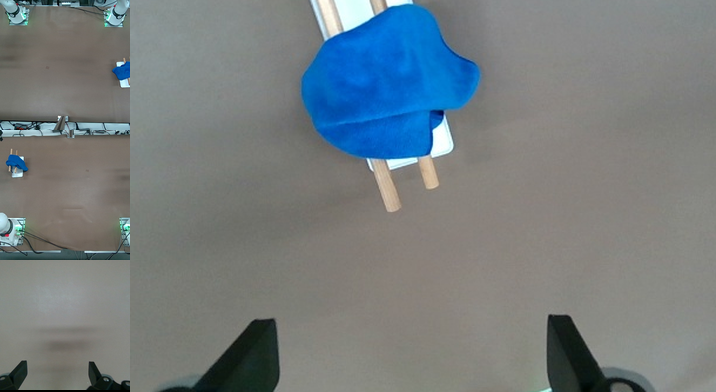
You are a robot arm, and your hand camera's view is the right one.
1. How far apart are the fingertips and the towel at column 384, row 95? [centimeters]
25.9 centimeters
